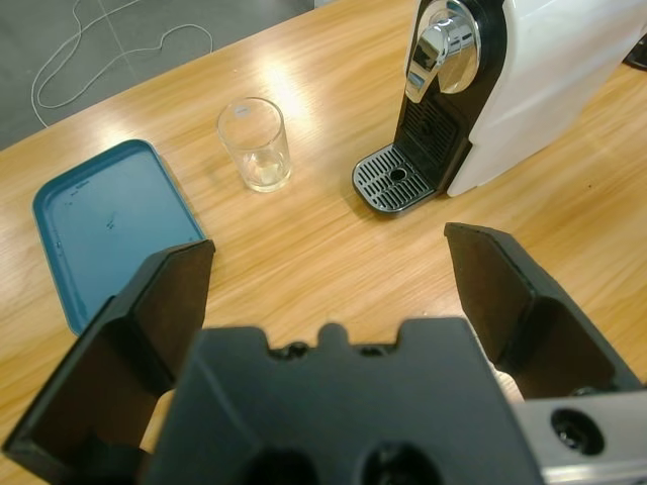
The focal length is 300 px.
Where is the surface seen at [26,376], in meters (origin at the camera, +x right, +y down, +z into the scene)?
(-0.329, 0.124, 0.315)

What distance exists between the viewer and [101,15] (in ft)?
5.658

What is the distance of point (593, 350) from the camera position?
0.198 ft

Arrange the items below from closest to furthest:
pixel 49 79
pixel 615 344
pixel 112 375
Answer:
pixel 112 375 → pixel 615 344 → pixel 49 79

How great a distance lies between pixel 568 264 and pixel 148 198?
513 millimetres

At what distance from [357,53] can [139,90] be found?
0.339 meters

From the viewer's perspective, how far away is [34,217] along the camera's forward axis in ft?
1.218

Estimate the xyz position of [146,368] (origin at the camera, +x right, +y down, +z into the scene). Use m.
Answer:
(-0.049, 0.028, 0.079)

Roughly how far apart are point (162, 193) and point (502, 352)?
418 mm

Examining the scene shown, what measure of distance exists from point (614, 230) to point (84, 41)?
97.46 inches

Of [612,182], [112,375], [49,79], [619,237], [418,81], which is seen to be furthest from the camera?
[49,79]

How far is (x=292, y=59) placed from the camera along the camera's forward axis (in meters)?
0.465

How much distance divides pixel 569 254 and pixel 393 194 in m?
0.212

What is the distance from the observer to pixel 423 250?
0.350 m

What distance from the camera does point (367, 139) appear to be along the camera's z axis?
409mm

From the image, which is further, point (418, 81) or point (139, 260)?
point (139, 260)

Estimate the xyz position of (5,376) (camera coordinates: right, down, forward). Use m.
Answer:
(-0.357, 0.126, 0.315)

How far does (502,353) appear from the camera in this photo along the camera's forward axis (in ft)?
0.275

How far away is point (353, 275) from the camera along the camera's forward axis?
1.124 ft

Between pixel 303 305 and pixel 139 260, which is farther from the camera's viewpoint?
pixel 139 260

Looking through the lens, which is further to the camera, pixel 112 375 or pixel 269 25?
pixel 269 25

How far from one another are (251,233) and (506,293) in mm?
321

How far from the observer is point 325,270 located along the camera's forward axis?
0.346 m
